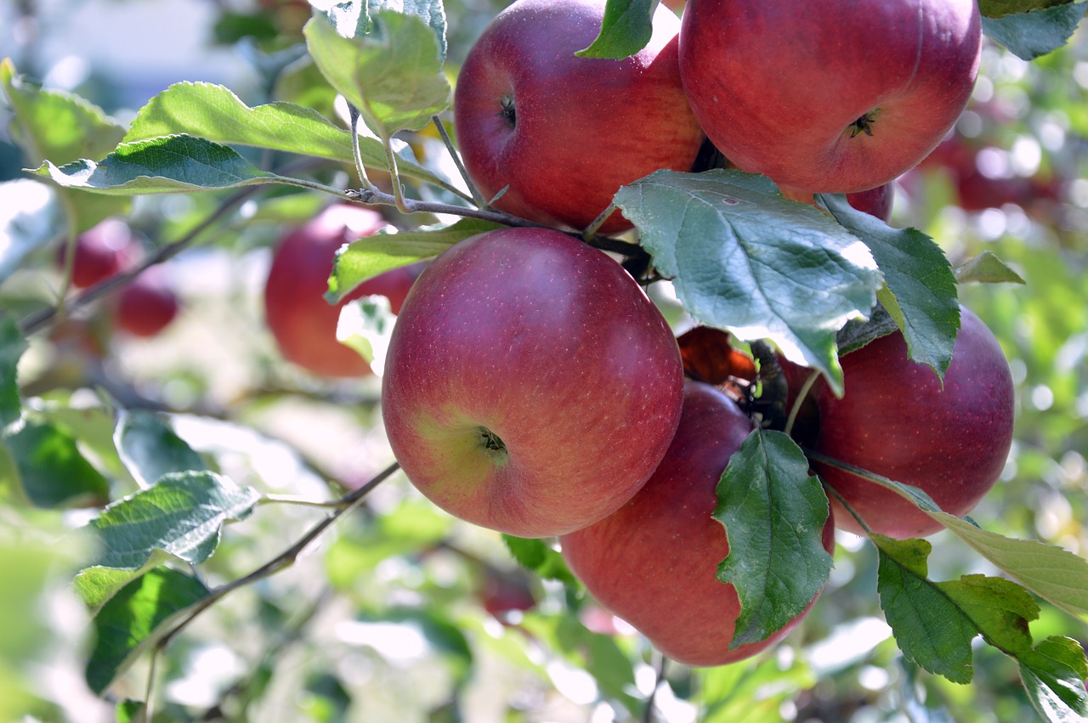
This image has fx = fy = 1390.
1. What's the distance to the large red apple near 530,383 from the camera position? Round it.
32 centimetres
2. Does the large green leaf near 256,127 lie beyond 20 centimetres of the camera? Answer yes or no.
yes
3. distance from camera to pixel 890,44? Round it.
31 centimetres
4. what is distance between pixel 527,211 and pixel 879,358
Round it.
10 centimetres
5. Tell me the distance from the camera to the thin twig near 275,562. Round it.
40 centimetres
6. Camera distance of pixel 879,358? Round it.
37 centimetres
